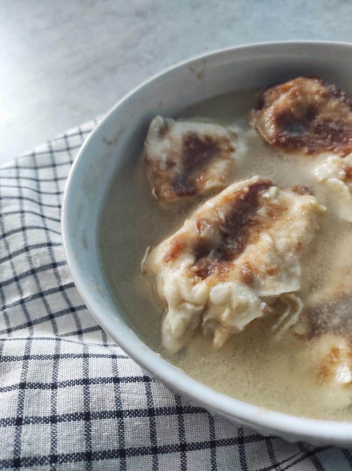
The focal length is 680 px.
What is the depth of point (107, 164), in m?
0.302
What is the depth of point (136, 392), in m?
0.264
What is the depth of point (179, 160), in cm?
30.0
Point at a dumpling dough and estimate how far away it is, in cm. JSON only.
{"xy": [233, 261], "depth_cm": 26.2}
